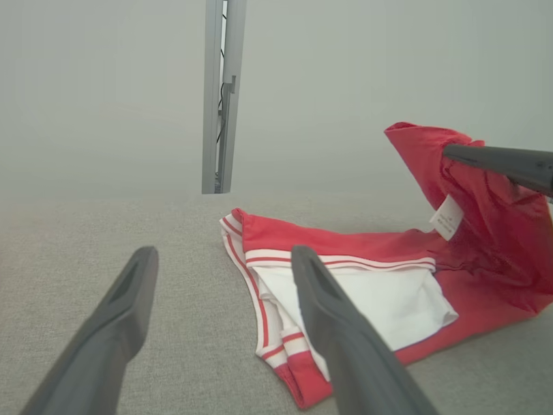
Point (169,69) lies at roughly 25.0 in from the camera.
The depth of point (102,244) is 12.4 in.
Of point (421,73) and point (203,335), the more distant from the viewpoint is point (421,73).
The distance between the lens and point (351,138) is 32.4 in.
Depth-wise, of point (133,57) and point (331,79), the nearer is point (133,57).
